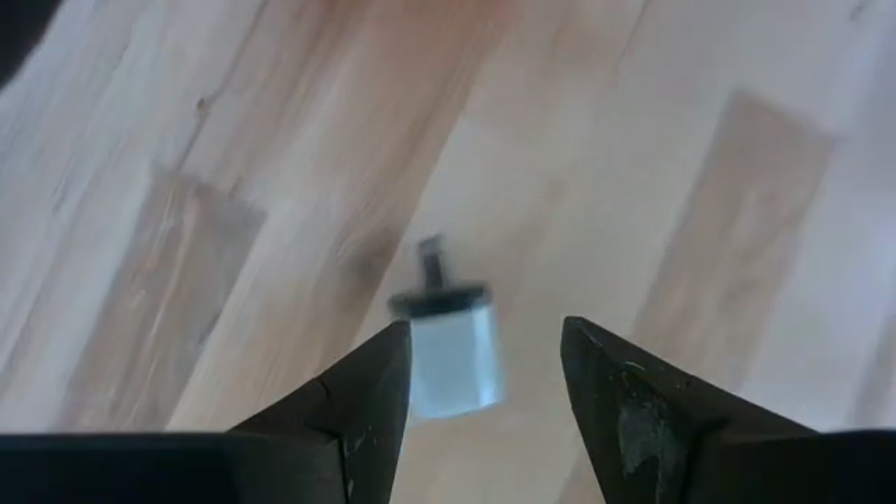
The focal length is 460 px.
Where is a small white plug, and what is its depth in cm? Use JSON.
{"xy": [451, 360], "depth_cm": 12.6}
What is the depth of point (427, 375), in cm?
12.6
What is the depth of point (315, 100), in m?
0.153
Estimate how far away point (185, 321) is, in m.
0.148
